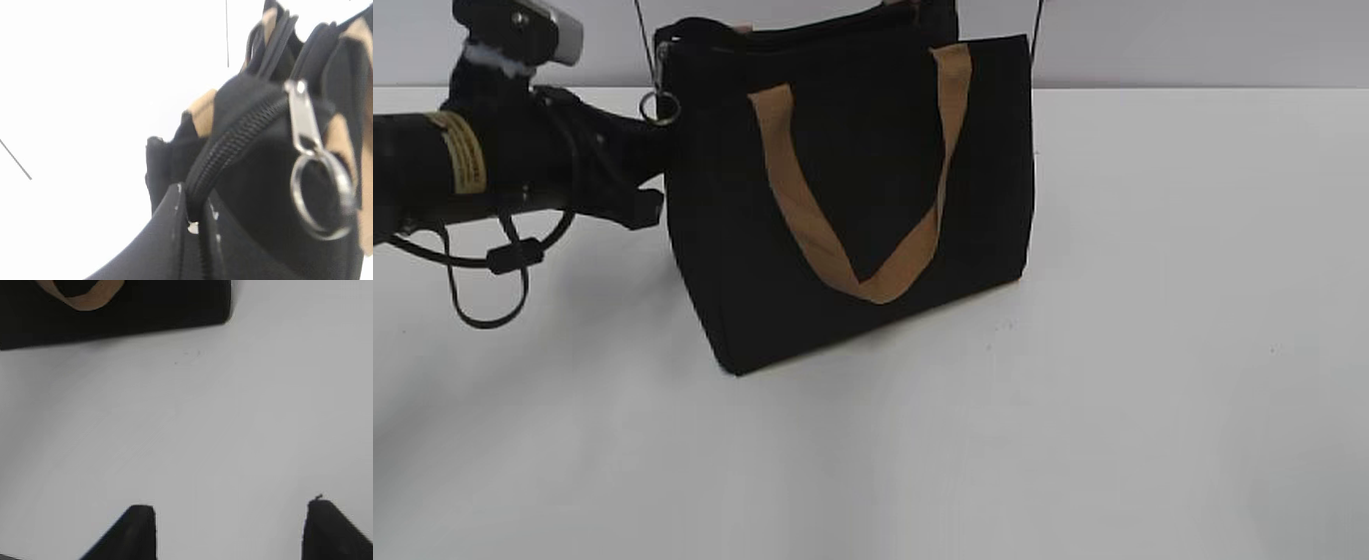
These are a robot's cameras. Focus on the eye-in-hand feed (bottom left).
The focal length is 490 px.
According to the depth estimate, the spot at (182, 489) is 13.1 in from the camera.
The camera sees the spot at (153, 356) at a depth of 16.5 in.
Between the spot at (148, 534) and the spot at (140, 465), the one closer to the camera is the spot at (148, 534).
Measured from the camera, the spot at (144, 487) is 13.4 in away.
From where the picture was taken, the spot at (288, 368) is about 14.8 in away.
